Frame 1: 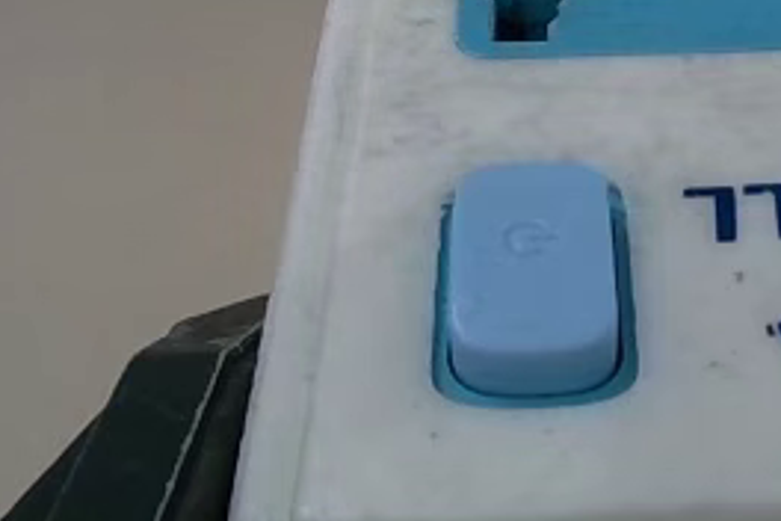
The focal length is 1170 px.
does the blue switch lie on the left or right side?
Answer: right
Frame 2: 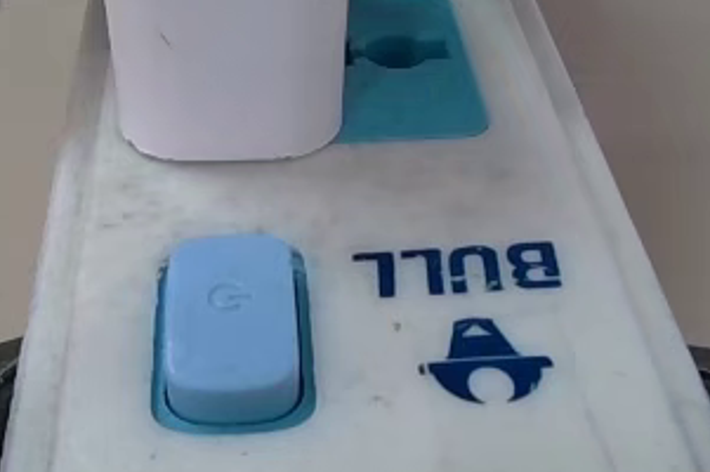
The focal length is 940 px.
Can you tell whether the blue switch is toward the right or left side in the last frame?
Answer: left
